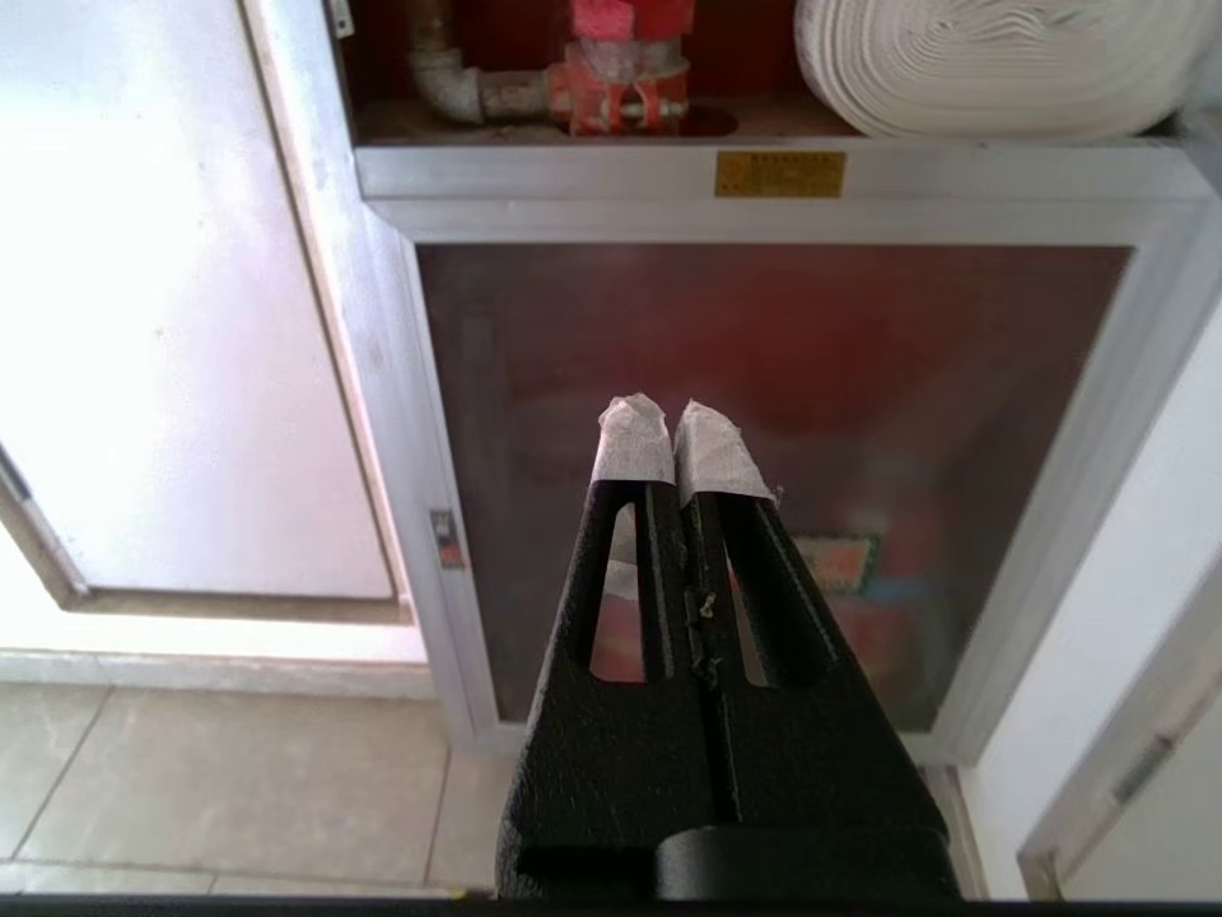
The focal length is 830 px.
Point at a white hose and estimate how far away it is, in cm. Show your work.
Pixel: (928, 68)
Endpoints: (802, 69), (1194, 69)
Size in the image = 1194 - 802 = 392 px
Real size ≈ 26.0 cm
Distance = focal length * real size / size in the image = 830 * 26.0 / 392 = 55.1 cm
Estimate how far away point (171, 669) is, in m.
1.350
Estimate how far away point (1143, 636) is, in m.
0.719
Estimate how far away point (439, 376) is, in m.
0.738
